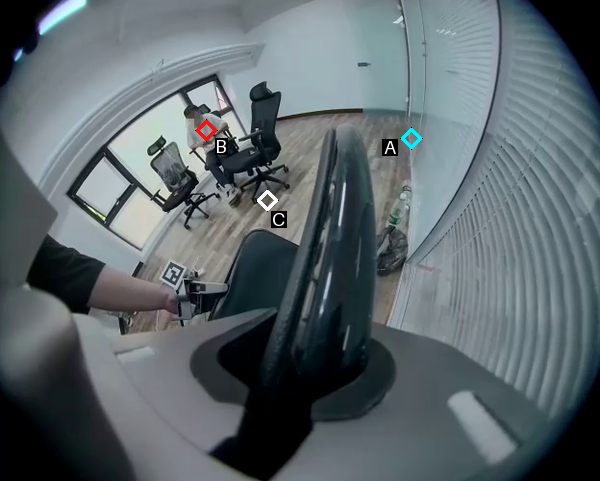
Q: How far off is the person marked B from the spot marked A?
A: They're about 9.0 ft apart.
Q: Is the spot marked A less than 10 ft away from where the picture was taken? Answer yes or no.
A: Yes
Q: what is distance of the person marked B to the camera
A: The depth is 4.9 ft.
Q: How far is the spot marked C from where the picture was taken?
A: The spot marked C sits about 5.4 ft away.
